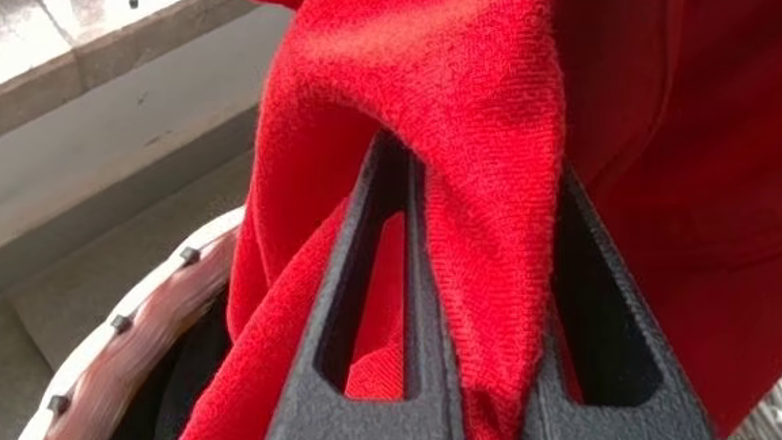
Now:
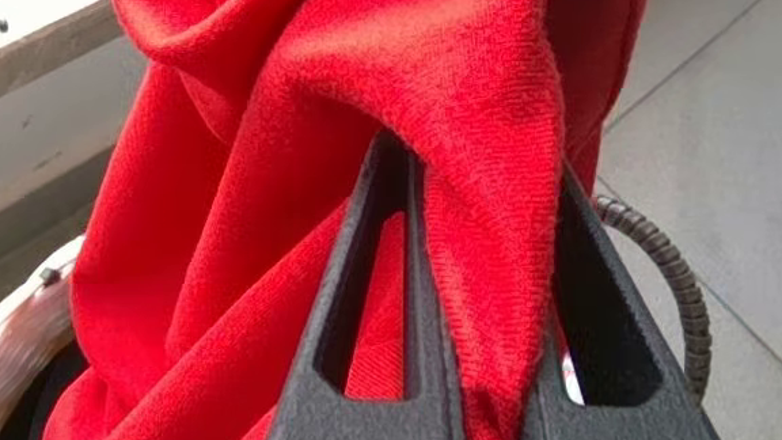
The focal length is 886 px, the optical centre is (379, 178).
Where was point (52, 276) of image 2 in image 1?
[192, 256]
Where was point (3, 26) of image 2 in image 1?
[133, 2]
